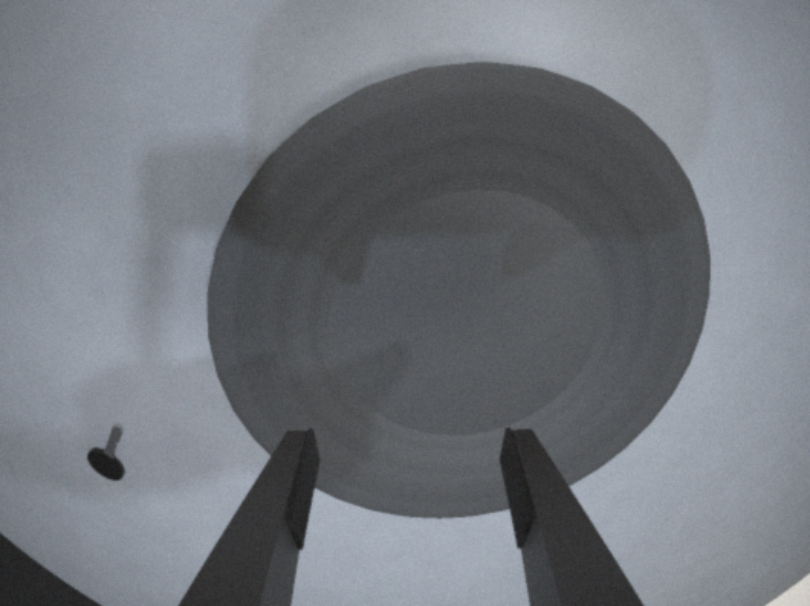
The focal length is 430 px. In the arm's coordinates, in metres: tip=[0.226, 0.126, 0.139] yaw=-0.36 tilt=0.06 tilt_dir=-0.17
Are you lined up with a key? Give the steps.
Key: at (107, 457)
Going straight down, the gripper lands at: (398, 317)
Offset right in the picture ~ -0.180 m
Offset up in the picture ~ -0.093 m
Picture right, in the arm's axes = (cos(yaw), sin(yaw)) = (cos(-0.36), sin(-0.36)) = (0.936, -0.352)
Picture up, in the arm's axes = (-sin(yaw), cos(yaw)) = (0.352, 0.936)
Move = offset right * picture right + offset up * picture up = -0.180 * (0.936, -0.352) + (-0.093) * (0.352, 0.936) = (-0.201, -0.024) m
Target = tip + move = (0.226, 0.126) + (-0.201, -0.024) = (0.025, 0.102) m
Length of the move = sqrt((-0.201)**2 + (-0.024)**2) = 0.202 m
Lined up (within 0.02 m)? 0.202 >= 0.02, so no
